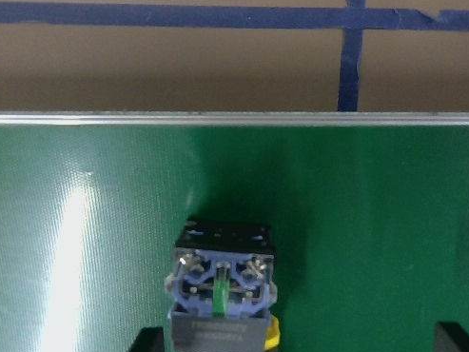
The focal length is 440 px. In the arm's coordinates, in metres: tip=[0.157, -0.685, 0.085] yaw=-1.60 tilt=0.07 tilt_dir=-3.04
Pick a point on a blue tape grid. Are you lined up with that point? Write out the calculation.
Blue tape grid: pixel (355, 17)
Going straight down, the gripper lands at: (292, 308)
Gap right in the picture: about 0.036 m
Gap up in the picture: about 0.121 m
Picture right, in the arm's axes = (cos(yaw), sin(yaw)) = (cos(-1.60), sin(-1.60)) = (-0.029, -1.000)
Picture up, in the arm's axes = (-sin(yaw), cos(yaw)) = (1.000, -0.029)
Move = gap right * picture right + gap up * picture up = 0.036 * (-0.029, -1.000) + 0.121 * (1.000, -0.029) = (0.120, -0.040) m
New position = tip + move = (0.157, -0.685) + (0.120, -0.040) = (0.277, -0.725) m
Length of the move = sqrt(0.120^2 + (-0.040)^2) = 0.126 m
Lined up (within 0.02 m)? 0.126 >= 0.02, so no
